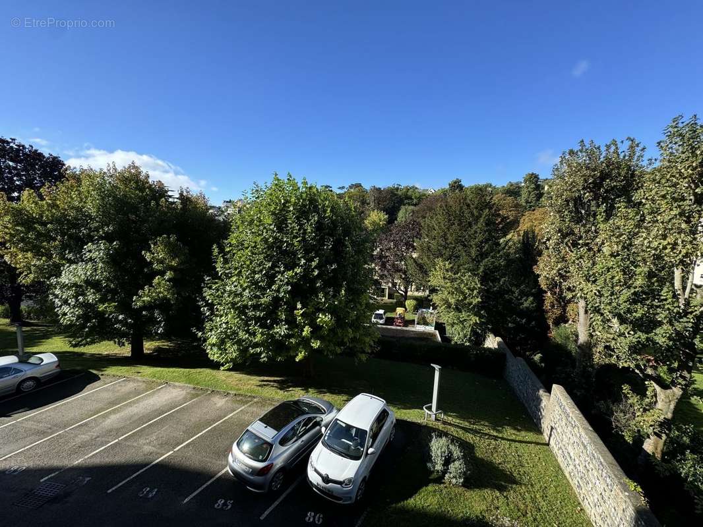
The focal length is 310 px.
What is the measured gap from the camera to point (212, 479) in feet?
28.8

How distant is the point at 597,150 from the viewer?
634 inches

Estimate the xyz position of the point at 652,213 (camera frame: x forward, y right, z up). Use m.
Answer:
(11.23, 10.98, 1.82)

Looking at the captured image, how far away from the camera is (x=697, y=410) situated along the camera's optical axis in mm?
15164

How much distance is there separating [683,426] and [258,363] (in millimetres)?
18390

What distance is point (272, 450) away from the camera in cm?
823

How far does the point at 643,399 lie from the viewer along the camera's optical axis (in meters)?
12.8

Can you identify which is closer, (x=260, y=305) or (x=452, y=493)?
(x=452, y=493)

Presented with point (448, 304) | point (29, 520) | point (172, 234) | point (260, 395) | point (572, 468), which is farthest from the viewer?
point (448, 304)

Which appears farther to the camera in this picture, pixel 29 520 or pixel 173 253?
pixel 173 253

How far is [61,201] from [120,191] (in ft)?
15.4

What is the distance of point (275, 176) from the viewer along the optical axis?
14.0m

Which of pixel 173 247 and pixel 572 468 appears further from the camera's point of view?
pixel 173 247

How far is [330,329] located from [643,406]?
11825 millimetres

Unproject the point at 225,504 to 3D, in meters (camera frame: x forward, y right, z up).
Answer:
(7.94, -3.26, -6.21)

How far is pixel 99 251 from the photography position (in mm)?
14953

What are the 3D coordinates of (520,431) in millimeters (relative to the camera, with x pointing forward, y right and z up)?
(12312, 6764, -6711)

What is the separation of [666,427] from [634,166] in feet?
40.3

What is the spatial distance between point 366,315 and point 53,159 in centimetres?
3349

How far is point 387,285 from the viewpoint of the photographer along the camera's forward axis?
155 ft

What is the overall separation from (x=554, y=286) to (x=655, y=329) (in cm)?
1398

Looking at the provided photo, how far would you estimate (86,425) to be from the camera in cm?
1121

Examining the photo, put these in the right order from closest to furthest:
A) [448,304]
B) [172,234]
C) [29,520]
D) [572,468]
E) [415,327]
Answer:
[29,520], [572,468], [172,234], [448,304], [415,327]
